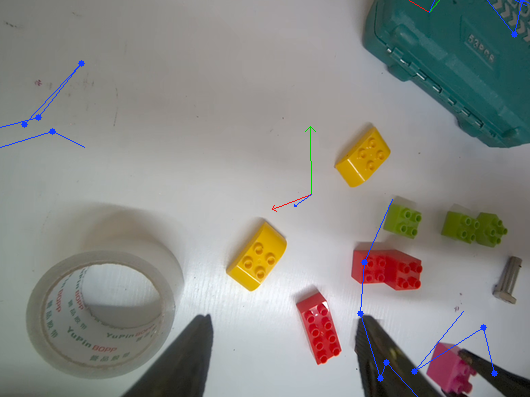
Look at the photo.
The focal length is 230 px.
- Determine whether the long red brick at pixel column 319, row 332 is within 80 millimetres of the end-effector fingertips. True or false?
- false
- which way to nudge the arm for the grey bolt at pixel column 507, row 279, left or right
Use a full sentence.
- To center on the grey bolt at pixel column 507, row 279, the arm must translate right.
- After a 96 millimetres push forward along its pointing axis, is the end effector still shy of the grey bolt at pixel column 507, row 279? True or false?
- true
